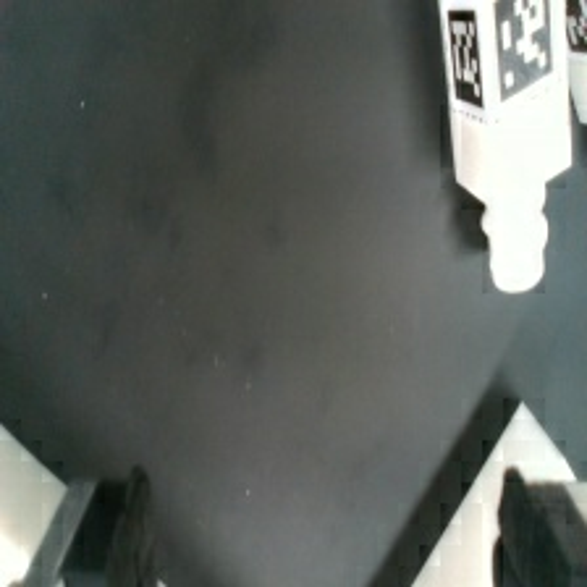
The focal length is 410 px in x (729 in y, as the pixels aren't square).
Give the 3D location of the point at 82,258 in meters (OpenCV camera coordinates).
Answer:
(-0.086, -0.007, 0.166)

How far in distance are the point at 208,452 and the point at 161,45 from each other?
100mm

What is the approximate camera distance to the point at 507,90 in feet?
0.483

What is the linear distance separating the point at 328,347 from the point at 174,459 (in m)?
0.076

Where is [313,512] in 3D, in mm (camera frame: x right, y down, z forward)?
(8, 62, 204)

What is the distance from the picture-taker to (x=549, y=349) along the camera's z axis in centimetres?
20.8

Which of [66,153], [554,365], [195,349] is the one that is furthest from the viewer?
[554,365]

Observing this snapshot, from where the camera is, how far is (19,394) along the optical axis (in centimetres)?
17.3

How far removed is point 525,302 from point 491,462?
50 mm

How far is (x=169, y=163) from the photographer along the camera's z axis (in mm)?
164

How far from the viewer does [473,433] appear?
0.210 metres

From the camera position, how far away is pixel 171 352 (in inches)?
7.05

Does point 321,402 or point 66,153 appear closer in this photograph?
point 66,153

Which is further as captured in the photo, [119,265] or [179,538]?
[179,538]

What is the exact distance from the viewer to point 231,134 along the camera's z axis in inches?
6.52

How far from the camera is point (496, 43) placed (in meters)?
0.143

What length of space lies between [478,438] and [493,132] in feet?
0.324

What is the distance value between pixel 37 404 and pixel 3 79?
0.245 feet

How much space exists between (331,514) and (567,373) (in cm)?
12.7

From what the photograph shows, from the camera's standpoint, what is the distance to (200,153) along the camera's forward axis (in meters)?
0.165

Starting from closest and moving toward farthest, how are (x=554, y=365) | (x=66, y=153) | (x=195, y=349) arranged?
(x=66, y=153) < (x=195, y=349) < (x=554, y=365)

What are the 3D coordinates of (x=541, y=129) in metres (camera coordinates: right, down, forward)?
(0.089, -0.033, 0.152)

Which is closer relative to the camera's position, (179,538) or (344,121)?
(344,121)
